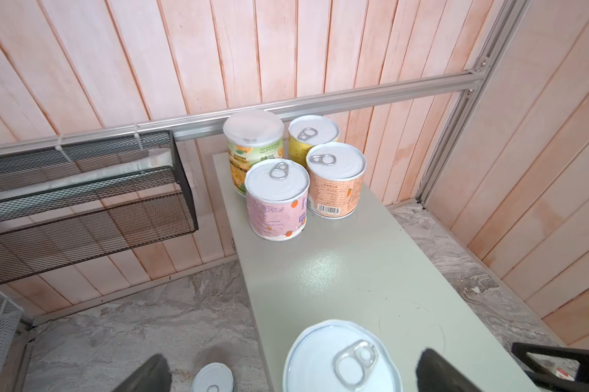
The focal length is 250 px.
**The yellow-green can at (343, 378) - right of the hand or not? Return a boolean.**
true

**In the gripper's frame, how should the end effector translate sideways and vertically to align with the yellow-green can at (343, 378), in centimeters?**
right by 3.4, then down by 7.1

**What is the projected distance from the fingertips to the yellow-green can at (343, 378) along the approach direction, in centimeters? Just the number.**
4.2

